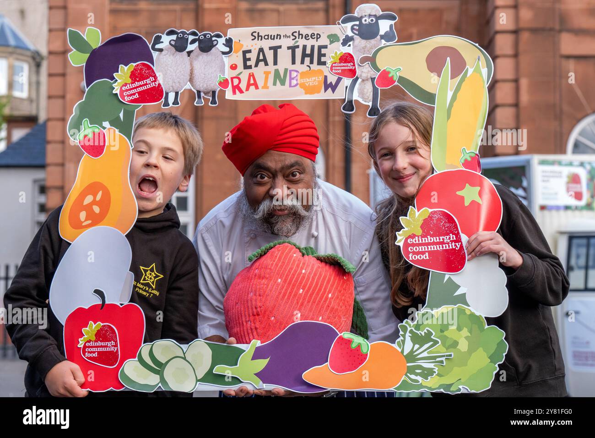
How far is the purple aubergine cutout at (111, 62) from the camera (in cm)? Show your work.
Edge pixels: (84, 71), (149, 46)
Real span ≈ 30.6 cm
Span in the image = √((149 - 84)² + (71 - 46)²) = 70 px
Focal length ≈ 640 px
Distance = focal length × real span / span in the image = 640 × 30.6 / 70 = 279.8 cm
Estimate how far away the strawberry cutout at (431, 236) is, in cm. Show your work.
Edge pixels: (395, 241), (463, 241)
Real span ≈ 27.6 cm
Span in the image = 463 - 395 = 68 px
Distance = focal length × real span / span in the image = 640 × 27.6 / 68 = 259.8 cm
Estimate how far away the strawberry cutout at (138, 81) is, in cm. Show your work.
Edge pixels: (112, 86), (162, 86)
Real span ≈ 21.4 cm
Span in the image = 162 - 112 = 50 px
Distance = focal length × real span / span in the image = 640 × 21.4 / 50 = 273.9 cm
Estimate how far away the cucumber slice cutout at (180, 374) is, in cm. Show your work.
Edge pixels: (159, 378), (197, 378)
Real span ≈ 15.3 cm
Span in the image = 197 - 159 = 38 px
Distance = focal length × real span / span in the image = 640 × 15.3 / 38 = 257.7 cm
